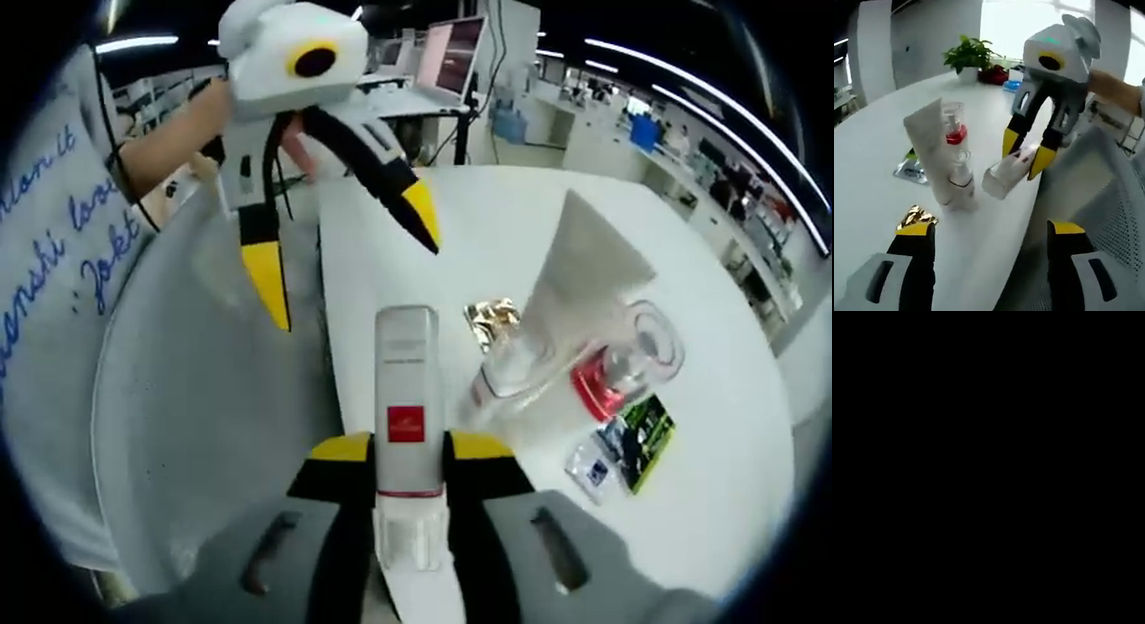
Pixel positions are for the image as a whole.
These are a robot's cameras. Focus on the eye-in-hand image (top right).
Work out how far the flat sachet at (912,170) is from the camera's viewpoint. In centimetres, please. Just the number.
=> 31.1
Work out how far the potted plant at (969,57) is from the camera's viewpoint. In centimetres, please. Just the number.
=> 78.5
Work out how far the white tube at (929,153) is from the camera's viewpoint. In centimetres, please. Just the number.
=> 15.4
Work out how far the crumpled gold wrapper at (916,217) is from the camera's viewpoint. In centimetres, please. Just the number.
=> 22.8
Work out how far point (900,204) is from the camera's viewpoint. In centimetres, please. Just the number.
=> 24.3
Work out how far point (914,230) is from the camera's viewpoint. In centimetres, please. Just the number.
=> 8.2
